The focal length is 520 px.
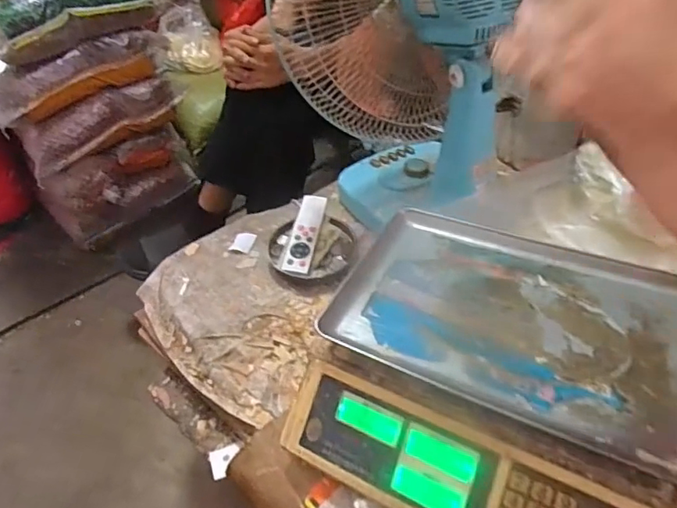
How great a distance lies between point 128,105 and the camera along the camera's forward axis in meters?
1.358

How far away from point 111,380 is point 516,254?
3.004 ft

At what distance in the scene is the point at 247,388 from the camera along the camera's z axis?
2.124 ft

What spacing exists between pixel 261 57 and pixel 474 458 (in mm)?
821

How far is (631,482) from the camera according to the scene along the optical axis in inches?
17.64

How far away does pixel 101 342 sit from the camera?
1.235m

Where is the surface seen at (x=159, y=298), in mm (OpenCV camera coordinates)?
(-265, 65, 754)

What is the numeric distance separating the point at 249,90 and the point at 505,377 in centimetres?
79.5

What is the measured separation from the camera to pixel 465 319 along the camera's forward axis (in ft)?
1.839

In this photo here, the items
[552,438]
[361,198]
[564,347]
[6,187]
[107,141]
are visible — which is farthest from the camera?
[6,187]

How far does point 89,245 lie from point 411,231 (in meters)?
1.105

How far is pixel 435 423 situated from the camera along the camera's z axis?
500mm

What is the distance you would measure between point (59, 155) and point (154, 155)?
274mm

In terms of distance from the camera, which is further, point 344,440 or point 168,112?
point 168,112

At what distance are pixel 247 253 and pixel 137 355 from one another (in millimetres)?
567

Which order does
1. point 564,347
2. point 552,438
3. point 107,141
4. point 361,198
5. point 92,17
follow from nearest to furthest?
1. point 552,438
2. point 564,347
3. point 361,198
4. point 92,17
5. point 107,141

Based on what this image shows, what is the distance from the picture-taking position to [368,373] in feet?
1.765

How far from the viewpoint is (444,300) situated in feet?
1.908

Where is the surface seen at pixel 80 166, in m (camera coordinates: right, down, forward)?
(-0.682, -0.229, 1.308)

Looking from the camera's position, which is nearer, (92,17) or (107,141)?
(92,17)

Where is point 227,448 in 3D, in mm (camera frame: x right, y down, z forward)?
(-135, 232, 634)

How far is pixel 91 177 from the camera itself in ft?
4.357

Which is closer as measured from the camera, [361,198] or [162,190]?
[361,198]
